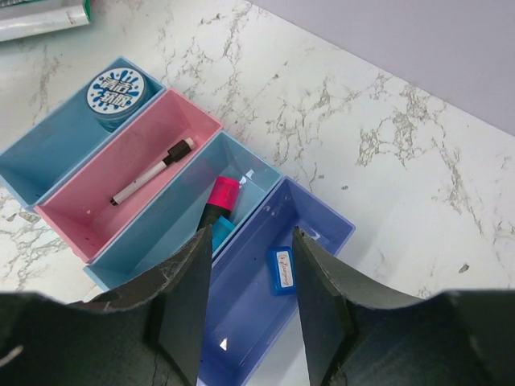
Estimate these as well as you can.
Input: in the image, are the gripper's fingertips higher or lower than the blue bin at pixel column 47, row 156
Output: Lower.
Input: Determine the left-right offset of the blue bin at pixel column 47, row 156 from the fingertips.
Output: Left: 0.218 m.
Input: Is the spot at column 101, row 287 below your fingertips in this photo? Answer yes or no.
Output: Yes.
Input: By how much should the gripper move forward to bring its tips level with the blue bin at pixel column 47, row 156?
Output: Approximately 0.165 m.
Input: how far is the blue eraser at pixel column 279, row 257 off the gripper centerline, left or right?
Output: Right: 0.022 m.
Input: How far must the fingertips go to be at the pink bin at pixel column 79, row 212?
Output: Approximately 0.240 m.
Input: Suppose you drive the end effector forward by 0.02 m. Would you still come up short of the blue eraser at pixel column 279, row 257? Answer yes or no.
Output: Yes.
